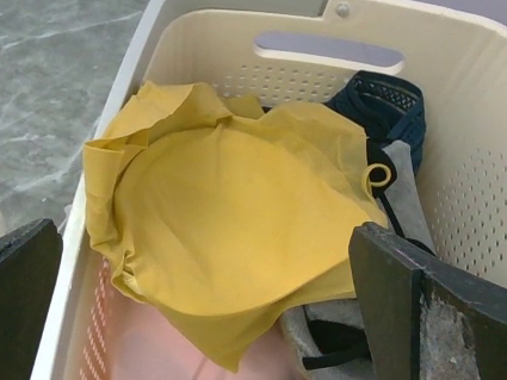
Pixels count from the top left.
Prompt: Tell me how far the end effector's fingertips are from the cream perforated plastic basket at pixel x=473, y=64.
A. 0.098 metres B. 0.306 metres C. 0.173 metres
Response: B

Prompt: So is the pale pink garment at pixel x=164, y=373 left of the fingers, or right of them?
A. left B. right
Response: A

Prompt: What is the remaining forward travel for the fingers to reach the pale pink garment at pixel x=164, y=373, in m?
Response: 0.009 metres.

